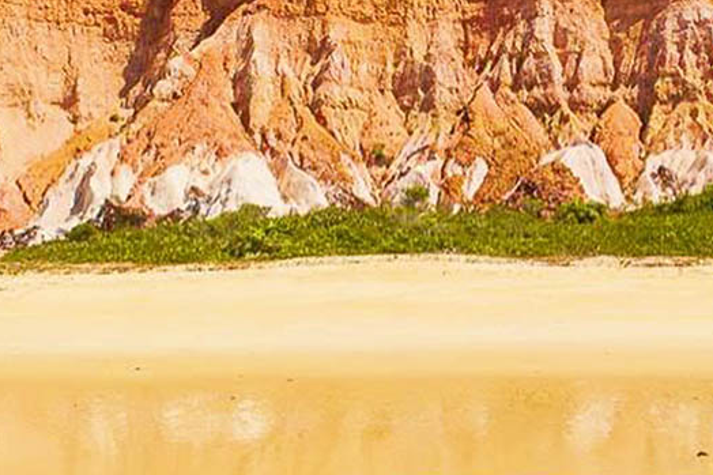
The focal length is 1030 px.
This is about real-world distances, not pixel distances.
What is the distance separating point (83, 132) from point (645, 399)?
118 feet

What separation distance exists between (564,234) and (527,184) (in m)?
13.1

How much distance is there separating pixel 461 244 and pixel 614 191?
15908mm

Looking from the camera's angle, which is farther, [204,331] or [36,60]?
[36,60]

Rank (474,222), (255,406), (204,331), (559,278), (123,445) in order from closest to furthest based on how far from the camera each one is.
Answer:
(123,445) → (255,406) → (204,331) → (559,278) → (474,222)

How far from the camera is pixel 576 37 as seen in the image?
41.1 metres

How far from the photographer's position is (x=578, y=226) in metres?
22.9

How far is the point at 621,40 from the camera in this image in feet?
137

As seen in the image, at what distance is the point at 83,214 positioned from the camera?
3577 centimetres

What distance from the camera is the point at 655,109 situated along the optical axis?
39.1 meters

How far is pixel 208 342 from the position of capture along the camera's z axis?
41.2 ft

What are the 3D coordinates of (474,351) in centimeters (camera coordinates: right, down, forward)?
(131, 126, 1134)

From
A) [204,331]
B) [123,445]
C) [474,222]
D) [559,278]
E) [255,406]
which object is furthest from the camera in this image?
[474,222]

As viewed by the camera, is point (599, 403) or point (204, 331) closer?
point (599, 403)

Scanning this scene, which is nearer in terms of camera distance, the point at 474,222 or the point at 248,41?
the point at 474,222

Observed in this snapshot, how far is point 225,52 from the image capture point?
136 ft

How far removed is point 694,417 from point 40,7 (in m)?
42.1

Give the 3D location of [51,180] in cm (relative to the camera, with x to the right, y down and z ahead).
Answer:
(-1124, -218, 4009)

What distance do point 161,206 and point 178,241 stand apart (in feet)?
36.6

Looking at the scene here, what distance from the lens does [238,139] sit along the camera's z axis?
37.8 m

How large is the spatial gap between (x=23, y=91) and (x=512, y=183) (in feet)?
67.5

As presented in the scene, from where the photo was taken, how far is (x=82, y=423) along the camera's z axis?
26.8ft

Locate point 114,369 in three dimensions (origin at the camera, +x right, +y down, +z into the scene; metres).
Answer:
(-2.42, 1.33, 10.96)
